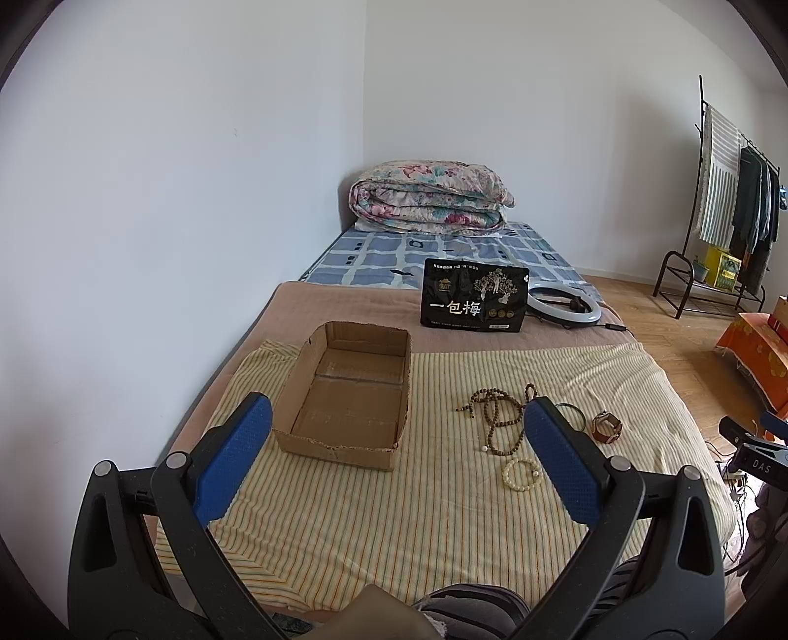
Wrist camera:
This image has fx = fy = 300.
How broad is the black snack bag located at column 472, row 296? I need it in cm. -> ~14.6 centimeters
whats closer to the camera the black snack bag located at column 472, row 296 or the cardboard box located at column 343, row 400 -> the cardboard box
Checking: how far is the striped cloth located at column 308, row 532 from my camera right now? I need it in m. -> ~0.280 meters
